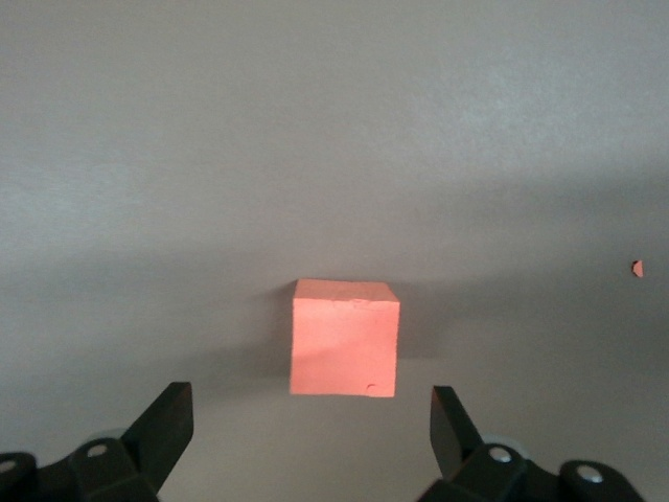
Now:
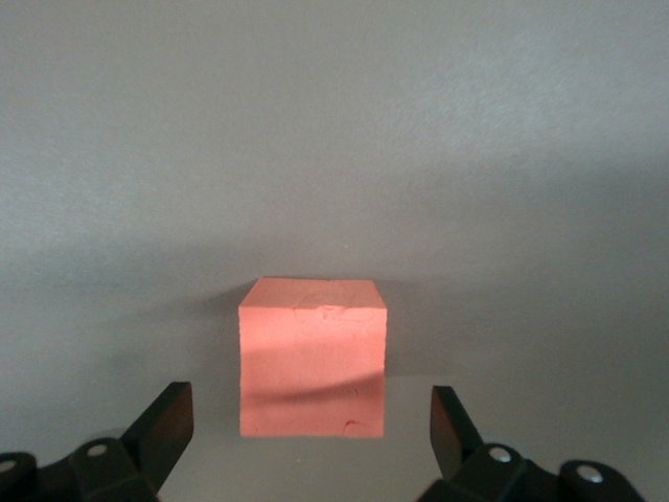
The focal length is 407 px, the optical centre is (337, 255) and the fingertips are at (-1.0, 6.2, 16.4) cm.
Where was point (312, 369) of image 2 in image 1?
[344, 345]
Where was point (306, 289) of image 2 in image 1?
[337, 287]
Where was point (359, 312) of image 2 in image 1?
[379, 304]
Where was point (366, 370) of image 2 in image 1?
[383, 347]
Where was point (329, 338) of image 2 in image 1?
[358, 322]
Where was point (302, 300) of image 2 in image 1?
[337, 295]
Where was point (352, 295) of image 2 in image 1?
[372, 292]
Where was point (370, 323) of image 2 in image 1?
[387, 312]
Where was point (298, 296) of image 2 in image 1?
[333, 292]
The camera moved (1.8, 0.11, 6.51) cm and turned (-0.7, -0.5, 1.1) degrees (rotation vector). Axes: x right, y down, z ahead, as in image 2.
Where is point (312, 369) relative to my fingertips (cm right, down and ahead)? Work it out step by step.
In image 1: (344, 345)
Lens distortion: small
Corrected for the turn = (344, 345) rotated by (0.7, 0.5, -1.1) degrees = (349, 340)
Parallax in x = 349 - 312 = 37 px
Pixels from centre = 349 - 337 = 12 px
Depth = (focal length × move right - pixels from centre × move ahead) / parallax = (407 × 1.8 - 12 × 6.51) / 37 = (732.6 - 78.12) / 37 = 654.48 / 37 = 17.7 cm
Right of the camera = (x - centre x) × depth / focal length = (312 - 337) × 17.7 / 407 = -1.1 cm
Down from the camera = (y - centre y) × depth / focal length = (369 - 255) × 17.7 / 407 = 5.0 cm
From the fingertips = (right, down, depth) - fingertips = (-1.1, 5.0, 17.7) - (-1.0, 6.2, 16.4) = (-0.1, -1.2, 1.3) cm
Would closing now pinch that exact spot? maybe
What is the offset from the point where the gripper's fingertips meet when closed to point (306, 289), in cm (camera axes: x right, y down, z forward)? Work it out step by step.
In image 1: (337, 287)
Lens distortion: small
Corrected for the turn = (337, 287) rotated by (0.7, 0.5, -1.1) degrees = (341, 282)
Parallax in x = 341 - 306 = 35 px
Pixels from centre = 341 - 337 = 4 px
Depth = (focal length × move right - pixels from centre × move ahead) / parallax = (407 × 1.8 - 4 × 6.51) / 35 = (732.6 - 26.04) / 35 = 706.56 / 35 = 20.2 cm
Right of the camera = (x - centre x) × depth / focal length = (306 - 337) × 20.2 / 407 = -1.5 cm
Down from the camera = (y - centre y) × depth / focal length = (289 - 255) × 20.2 / 407 = 1.7 cm
From the fingertips = (right, down, depth) - fingertips = (-1.5, 1.7, 20.2) - (-1.0, 6.2, 16.4) = (-0.5, -4.5, 3.8) cm
Would closing now pinch that exact spot? no
